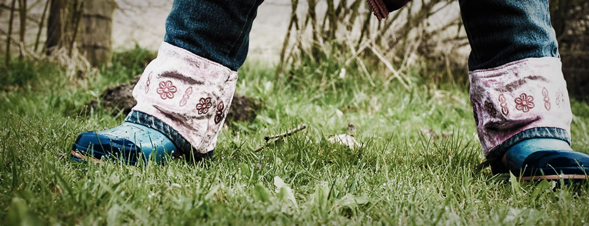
### How far away from the viewer does the denim cuff at (167, 132) sit?
Options: 705 millimetres | 380 millimetres
705 millimetres

### Report the depth value at the blue rubber boot at (123, 144).
Options: 1329 millimetres | 666 millimetres | 1878 millimetres | 941 millimetres
666 millimetres

### I need to know which of the fallen stick at (279, 137) and the spot at (534, 48) is farther from the camera.
Options: the fallen stick at (279, 137) | the spot at (534, 48)
the fallen stick at (279, 137)

